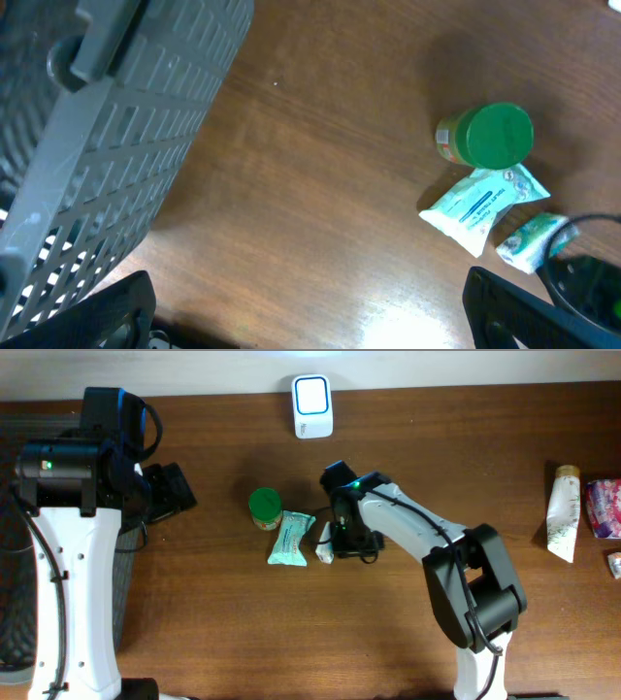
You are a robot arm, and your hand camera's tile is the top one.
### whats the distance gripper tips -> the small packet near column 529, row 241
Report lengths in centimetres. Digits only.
38.3

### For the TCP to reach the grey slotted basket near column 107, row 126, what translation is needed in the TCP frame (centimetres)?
left 10.9, then up 2.2, then forward 9.0

